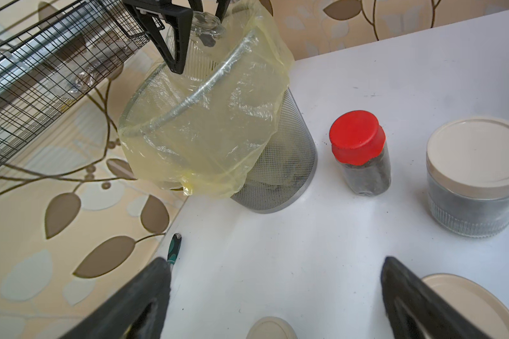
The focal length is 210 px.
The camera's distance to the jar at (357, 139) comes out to 27.1 cm.
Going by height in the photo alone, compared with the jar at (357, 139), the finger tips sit lower.
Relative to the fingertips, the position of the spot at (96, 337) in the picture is lower.
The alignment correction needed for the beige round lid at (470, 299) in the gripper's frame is 20.2 cm right and 14.4 cm down.
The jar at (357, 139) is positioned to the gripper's right.
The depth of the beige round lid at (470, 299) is 22.2 cm.
